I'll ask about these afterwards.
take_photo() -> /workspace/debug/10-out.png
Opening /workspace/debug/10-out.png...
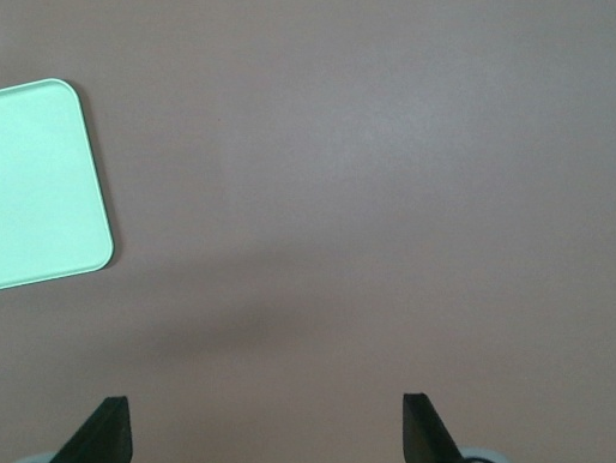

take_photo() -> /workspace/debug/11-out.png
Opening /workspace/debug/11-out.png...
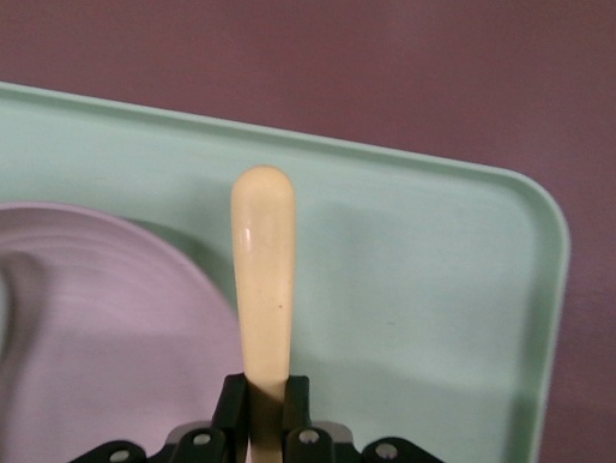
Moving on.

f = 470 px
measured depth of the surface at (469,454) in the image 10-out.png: 66.2 cm.
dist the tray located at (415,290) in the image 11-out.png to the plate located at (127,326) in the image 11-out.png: 13.3 cm.
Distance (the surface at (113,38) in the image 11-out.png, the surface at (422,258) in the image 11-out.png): 18.0 cm.
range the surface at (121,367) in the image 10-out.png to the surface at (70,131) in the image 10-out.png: 34.1 cm.
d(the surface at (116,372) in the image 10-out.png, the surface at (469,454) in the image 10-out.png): 52.0 cm.
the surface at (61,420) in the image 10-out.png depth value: 67.4 cm.
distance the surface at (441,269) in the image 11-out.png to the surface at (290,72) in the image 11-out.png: 11.7 cm.
